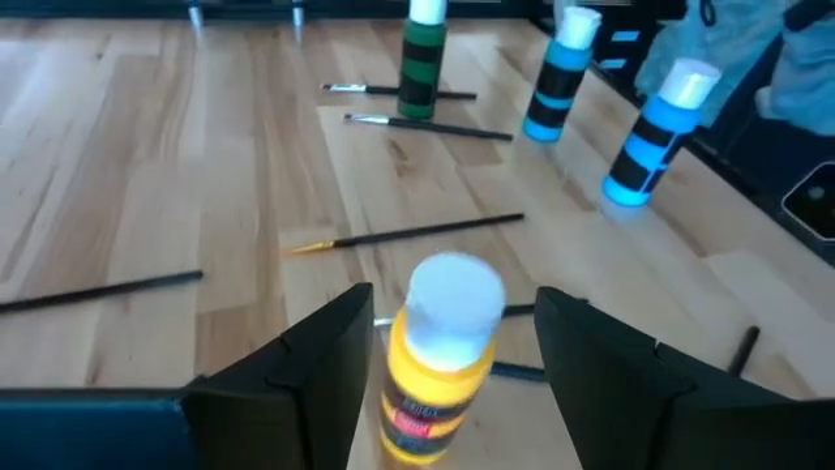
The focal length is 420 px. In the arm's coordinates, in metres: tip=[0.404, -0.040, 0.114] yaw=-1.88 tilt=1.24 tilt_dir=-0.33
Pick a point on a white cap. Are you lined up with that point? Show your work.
White cap: at (457, 289)
Where the gripper would land, going straight down: (458, 315)
Gap right in the image: about -0.001 m
Gap up in the image: about 0.008 m
Image right, in the arm's axes = (cos(yaw), sin(yaw)) = (cos(-1.88), sin(-1.88)) = (-0.304, -0.953)
Image up, in the arm's axes = (-sin(yaw), cos(yaw)) = (0.953, -0.304)
Move = gap right * image right + gap up * image up = -0.001 * (-0.304, -0.953) + 0.008 * (0.953, -0.304) = (0.008, -0.001) m
Target = tip + move = (0.404, -0.040) + (0.008, -0.001) = (0.412, -0.041) m
Length of the move = sqrt(0.008^2 + (-0.001)^2) = 0.008 m
Lined up (within 0.02 m)? 0.008 < 0.02, so yes
